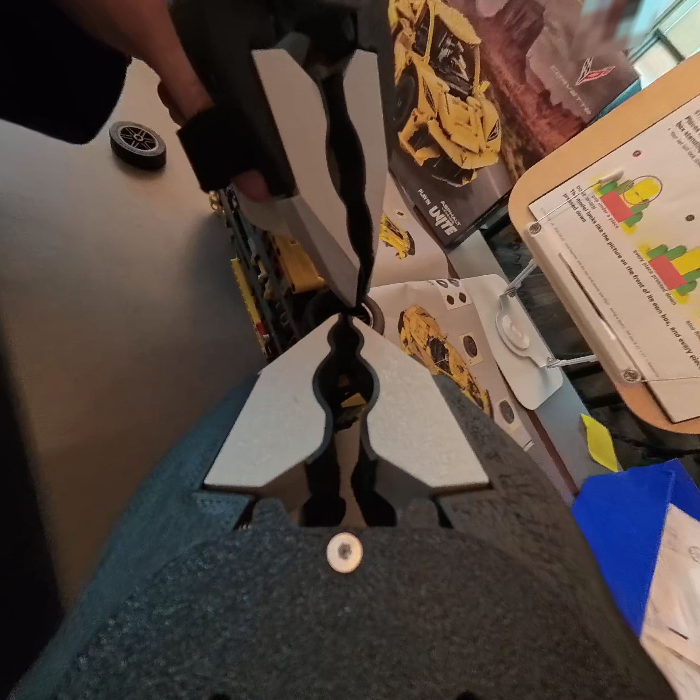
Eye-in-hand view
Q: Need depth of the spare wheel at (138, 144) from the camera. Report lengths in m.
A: 0.269 m from the camera.
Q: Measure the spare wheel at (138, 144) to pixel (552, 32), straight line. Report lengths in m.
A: Straight line: 0.458 m.
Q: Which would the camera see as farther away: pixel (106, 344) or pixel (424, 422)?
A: I'd go with pixel (106, 344).
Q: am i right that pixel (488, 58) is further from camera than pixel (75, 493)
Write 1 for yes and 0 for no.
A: 1
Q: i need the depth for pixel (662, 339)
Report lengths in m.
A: Roughly 0.302 m.
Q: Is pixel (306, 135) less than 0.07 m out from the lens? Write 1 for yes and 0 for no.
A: 0
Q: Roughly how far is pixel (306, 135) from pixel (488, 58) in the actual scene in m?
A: 0.438 m or so.
